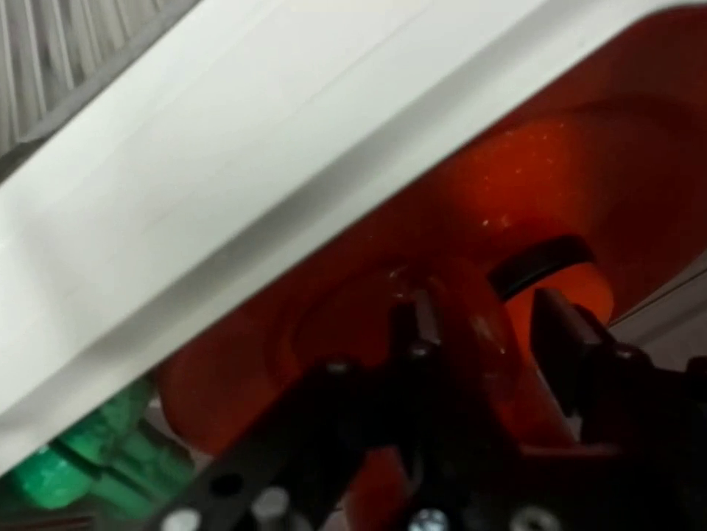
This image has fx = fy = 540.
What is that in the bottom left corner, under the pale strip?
A shiny green object with a ridged, lumpy shape
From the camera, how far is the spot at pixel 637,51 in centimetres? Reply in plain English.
About 14.5 cm.
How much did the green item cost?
Can't tell from the photo
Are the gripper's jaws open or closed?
They look open
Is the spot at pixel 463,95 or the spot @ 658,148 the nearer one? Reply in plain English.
Pretty sure it's the spot at pixel 463,95.
